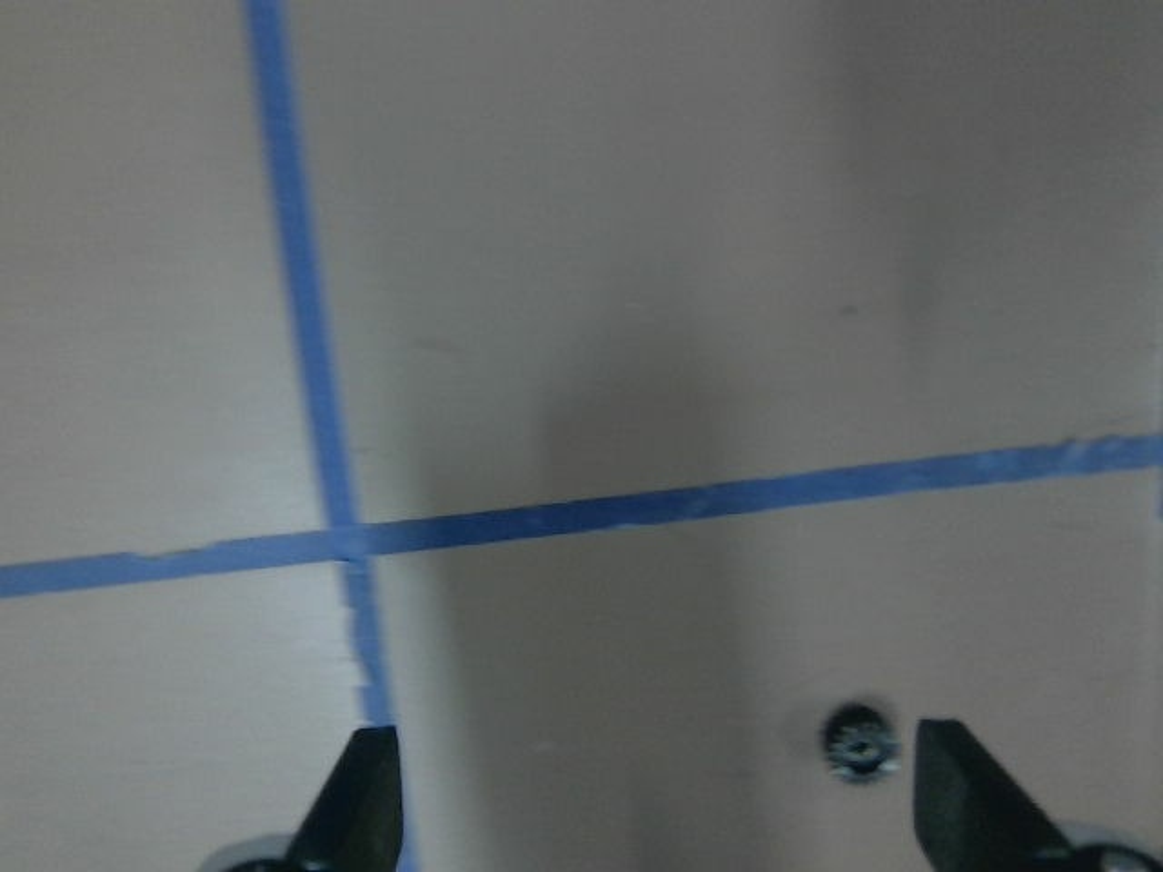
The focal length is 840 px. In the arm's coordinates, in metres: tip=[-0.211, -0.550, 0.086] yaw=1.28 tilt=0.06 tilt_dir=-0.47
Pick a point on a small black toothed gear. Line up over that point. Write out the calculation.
Small black toothed gear: pixel (862, 745)
Where the gripper would land: (633, 576)
Gap right in the picture: about 0.071 m
Gap up in the picture: about -0.057 m
Picture right, in the arm's axes = (cos(yaw), sin(yaw)) = (cos(1.28), sin(1.28)) = (0.287, 0.958)
Picture up, in the arm's axes = (-sin(yaw), cos(yaw)) = (-0.958, 0.287)
Move = gap right * picture right + gap up * picture up = 0.071 * (0.287, 0.958) + (-0.057) * (-0.958, 0.287) = (0.075, 0.052) m
Goal = tip + move = (-0.211, -0.550) + (0.075, 0.052) = (-0.136, -0.498) m
Distance to move = sqrt(0.075^2 + 0.052^2) = 0.091 m
Lined up already (within 0.02 m)? 0.091 >= 0.02, so no
